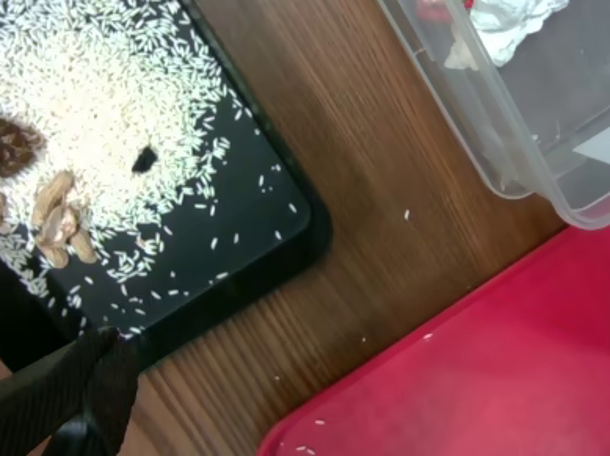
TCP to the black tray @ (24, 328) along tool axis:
0.154 m
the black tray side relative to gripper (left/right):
left
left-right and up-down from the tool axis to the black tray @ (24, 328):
0.207 m left, 0.137 m down
